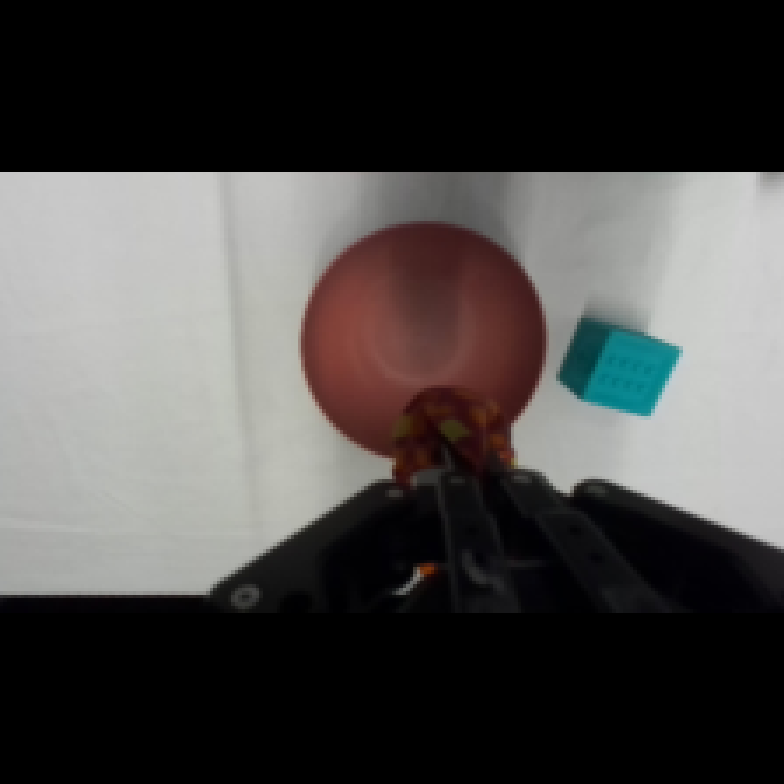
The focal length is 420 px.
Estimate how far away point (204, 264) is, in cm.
34.3
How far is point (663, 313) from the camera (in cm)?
34.3
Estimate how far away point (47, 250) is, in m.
0.344
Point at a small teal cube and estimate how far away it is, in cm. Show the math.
Location: (621, 365)
Edge pixels: (605, 404), (630, 331)
Apparent size = sqrt((630 - 605)^2 + (404 - 331)^2) = 77 px
True size: about 5.5 cm
Distance = focal length * true size / apparent size = 420 * 5.5 / 77 = 30.0 cm
